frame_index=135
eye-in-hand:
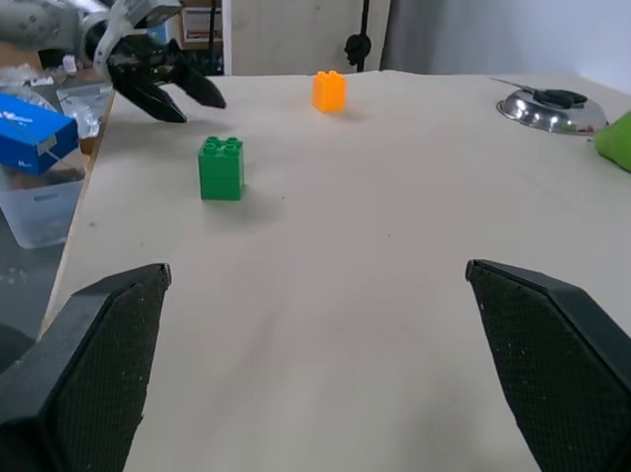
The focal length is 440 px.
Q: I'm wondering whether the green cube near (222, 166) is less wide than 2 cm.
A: no
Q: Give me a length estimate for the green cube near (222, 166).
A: 4.8 cm
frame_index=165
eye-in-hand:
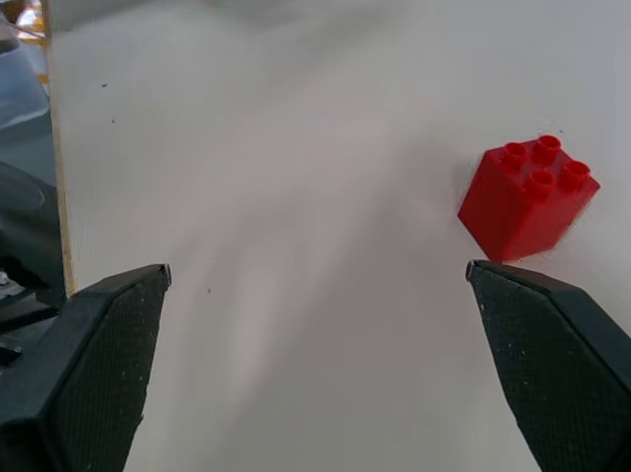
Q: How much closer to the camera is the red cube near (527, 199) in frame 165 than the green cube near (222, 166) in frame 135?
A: 17.5 cm
